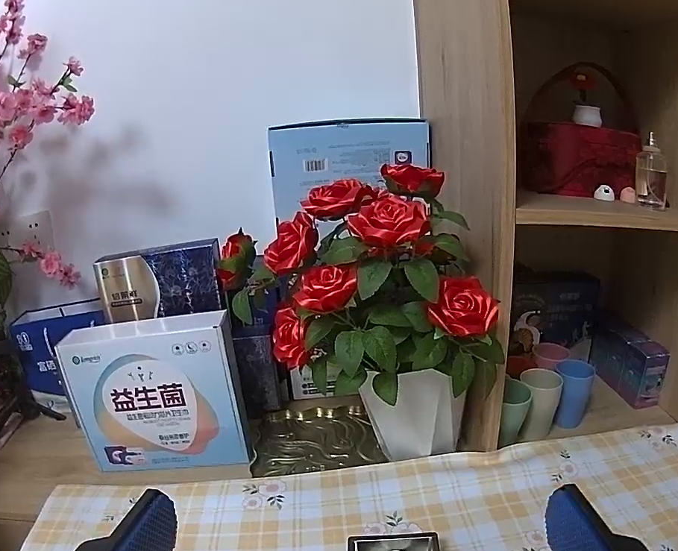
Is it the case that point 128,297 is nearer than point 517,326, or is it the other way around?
point 128,297

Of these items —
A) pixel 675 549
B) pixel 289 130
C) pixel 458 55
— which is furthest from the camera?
pixel 289 130

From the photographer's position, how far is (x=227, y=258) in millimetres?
594

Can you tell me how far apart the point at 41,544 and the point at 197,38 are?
872mm

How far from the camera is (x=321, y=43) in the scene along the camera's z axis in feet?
2.560

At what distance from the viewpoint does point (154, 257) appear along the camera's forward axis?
0.688 m

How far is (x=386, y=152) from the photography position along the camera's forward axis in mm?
764

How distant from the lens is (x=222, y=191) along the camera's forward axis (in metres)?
0.843

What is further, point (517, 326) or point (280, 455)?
point (517, 326)

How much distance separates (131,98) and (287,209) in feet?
1.294

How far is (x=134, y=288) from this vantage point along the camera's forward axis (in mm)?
696

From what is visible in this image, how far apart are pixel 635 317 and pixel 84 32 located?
1254 mm

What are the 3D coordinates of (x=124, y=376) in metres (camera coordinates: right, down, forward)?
(-0.317, 0.138, 0.613)

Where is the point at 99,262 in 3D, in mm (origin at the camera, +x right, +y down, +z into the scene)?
(-392, -36, 685)

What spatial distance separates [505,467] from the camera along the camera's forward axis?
56.1 cm

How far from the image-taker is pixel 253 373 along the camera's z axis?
2.515 feet

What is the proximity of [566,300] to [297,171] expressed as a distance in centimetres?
56.6
